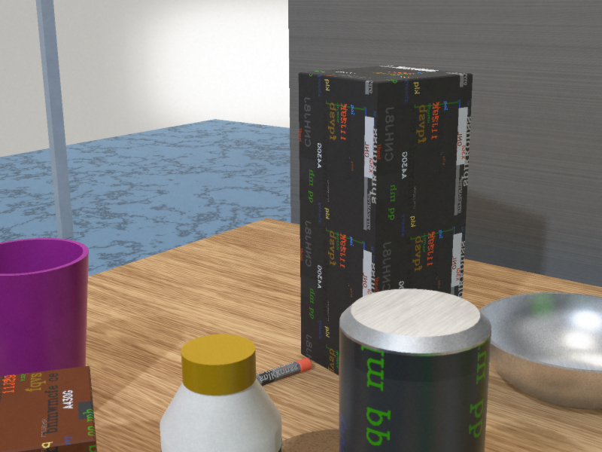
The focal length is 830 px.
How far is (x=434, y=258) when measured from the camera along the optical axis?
52.1cm

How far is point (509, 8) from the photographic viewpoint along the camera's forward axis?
29.66 inches

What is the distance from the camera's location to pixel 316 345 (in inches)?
21.92

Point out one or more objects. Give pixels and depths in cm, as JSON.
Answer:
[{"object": "cup", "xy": [43, 305], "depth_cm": 44.2}, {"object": "box", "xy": [378, 190], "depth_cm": 48.0}]

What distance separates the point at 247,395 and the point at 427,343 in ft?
0.30

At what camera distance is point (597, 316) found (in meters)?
0.56

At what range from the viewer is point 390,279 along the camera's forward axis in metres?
0.50

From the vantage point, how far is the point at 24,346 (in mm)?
446

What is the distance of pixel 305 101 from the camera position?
52.0 centimetres

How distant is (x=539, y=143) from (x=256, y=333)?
0.33 m

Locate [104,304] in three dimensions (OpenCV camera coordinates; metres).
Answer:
(-0.159, 0.063, 0.670)

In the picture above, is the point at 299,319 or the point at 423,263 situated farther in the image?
the point at 299,319

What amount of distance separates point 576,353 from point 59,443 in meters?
0.36

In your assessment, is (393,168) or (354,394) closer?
(354,394)

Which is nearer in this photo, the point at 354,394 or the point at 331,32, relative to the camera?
the point at 354,394

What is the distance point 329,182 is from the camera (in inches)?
20.26

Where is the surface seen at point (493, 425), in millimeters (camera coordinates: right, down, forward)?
(111, 115, 480)

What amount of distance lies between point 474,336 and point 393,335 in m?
0.03
